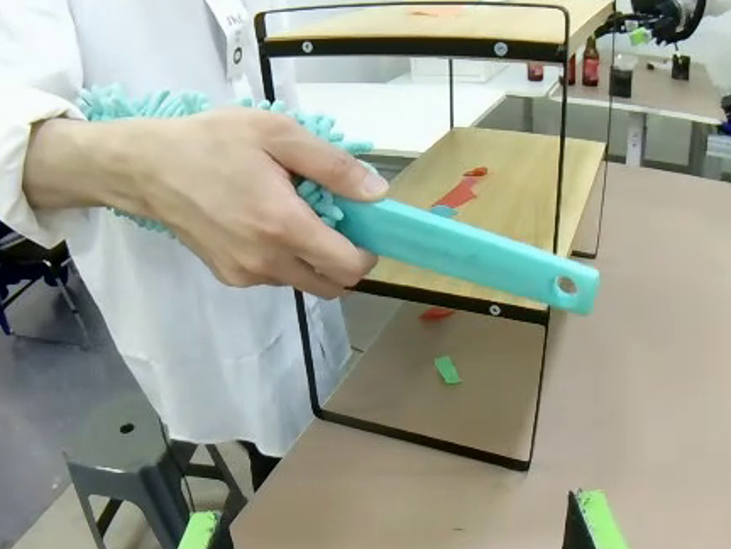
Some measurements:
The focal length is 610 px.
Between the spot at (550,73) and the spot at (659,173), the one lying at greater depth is the spot at (550,73).
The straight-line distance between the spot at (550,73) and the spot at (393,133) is 44.4 inches.
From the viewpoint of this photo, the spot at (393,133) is 51.9 inches away.
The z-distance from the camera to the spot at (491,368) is 24.1 inches.
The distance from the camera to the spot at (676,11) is 35.7 inches.
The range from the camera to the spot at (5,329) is 90.8 inches.
